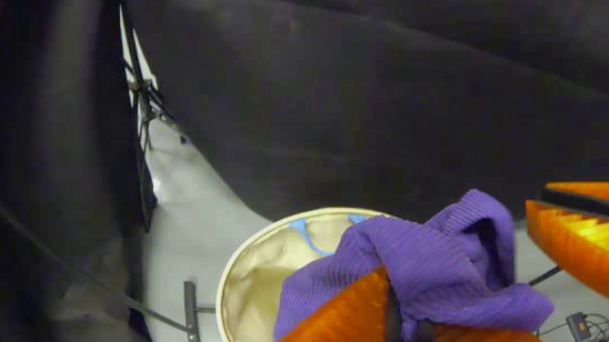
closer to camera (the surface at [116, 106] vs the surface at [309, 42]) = surface at [309, 42]
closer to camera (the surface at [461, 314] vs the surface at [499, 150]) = surface at [461, 314]
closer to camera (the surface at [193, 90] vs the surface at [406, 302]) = surface at [406, 302]
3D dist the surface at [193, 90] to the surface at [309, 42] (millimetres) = 290
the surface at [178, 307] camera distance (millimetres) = 952
